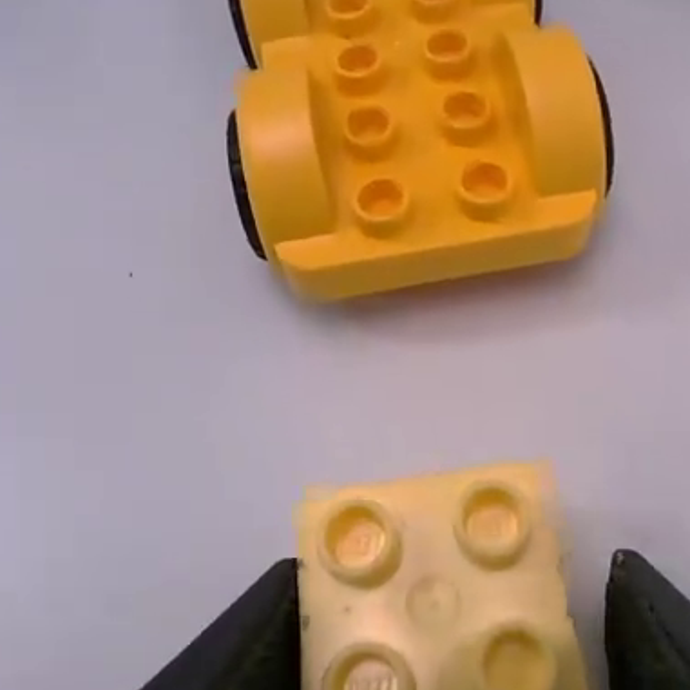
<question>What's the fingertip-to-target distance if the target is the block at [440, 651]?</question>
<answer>0.014 meters</answer>
